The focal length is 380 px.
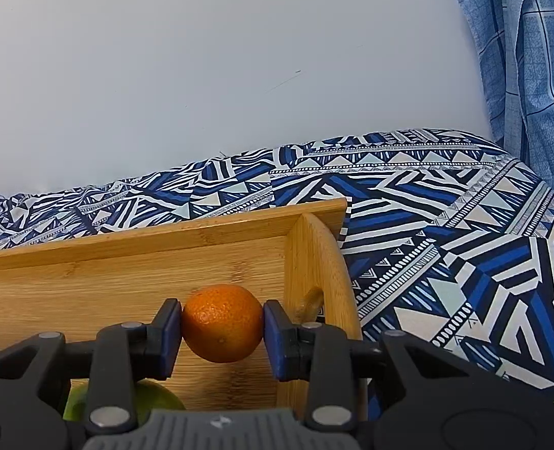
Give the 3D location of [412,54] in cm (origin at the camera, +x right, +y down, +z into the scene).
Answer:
(18.2, -21.6, 43.6)

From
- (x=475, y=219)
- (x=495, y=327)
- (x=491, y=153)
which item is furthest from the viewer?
(x=491, y=153)

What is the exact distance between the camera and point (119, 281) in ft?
0.808

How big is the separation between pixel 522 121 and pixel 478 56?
9.9 cm

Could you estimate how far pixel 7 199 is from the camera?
1.794ft

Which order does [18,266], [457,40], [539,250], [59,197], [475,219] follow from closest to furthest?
[539,250] → [475,219] → [18,266] → [457,40] → [59,197]

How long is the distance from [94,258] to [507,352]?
289 mm

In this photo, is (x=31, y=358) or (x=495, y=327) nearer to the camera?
(x=31, y=358)

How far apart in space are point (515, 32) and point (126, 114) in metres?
0.503

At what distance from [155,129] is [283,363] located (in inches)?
18.23

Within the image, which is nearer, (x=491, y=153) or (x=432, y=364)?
(x=432, y=364)

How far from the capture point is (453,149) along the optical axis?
0.373 m

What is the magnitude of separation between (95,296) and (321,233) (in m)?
0.158

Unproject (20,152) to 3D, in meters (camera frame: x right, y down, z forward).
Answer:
(-0.412, -0.118, 0.508)

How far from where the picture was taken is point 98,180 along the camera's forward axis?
1.758 feet

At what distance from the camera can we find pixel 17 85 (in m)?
0.445

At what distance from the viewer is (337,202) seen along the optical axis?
9.72 inches

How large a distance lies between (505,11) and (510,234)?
294 mm

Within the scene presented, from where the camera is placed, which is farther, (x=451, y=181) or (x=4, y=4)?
(x=4, y=4)

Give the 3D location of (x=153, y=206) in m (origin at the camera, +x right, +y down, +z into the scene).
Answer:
(-0.125, -0.018, 0.373)

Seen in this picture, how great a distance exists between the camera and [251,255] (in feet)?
0.805

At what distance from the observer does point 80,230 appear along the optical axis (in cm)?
36.0

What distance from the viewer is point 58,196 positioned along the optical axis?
0.502 metres
